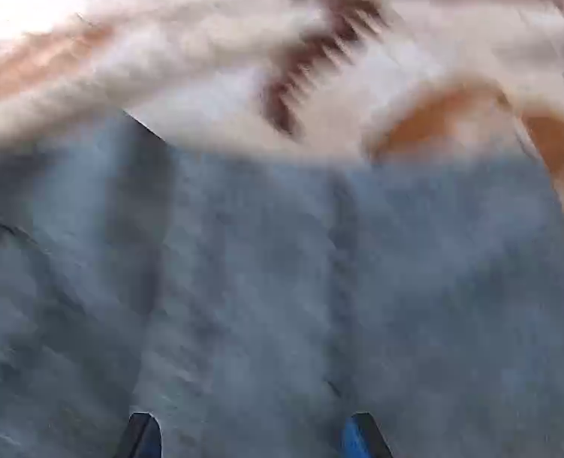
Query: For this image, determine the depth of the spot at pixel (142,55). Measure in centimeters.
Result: 34.1 centimeters
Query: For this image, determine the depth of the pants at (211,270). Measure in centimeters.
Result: 19.1 centimeters
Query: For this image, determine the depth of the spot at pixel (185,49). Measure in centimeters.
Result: 33.7 centimeters
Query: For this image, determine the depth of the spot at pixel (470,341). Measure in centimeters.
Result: 16.3 centimeters
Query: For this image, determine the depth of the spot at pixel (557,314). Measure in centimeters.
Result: 16.0 centimeters
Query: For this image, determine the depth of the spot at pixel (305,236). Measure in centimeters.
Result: 19.6 centimeters
